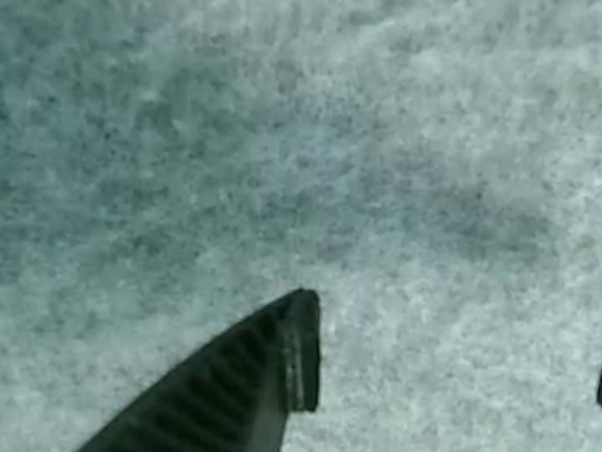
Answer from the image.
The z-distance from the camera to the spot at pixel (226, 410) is 98 mm.
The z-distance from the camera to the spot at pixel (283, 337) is 109 mm.
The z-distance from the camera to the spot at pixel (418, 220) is 133 mm.
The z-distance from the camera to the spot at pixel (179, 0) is 125 mm.
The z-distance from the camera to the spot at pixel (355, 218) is 134 mm.
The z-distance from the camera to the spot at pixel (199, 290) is 141 mm.
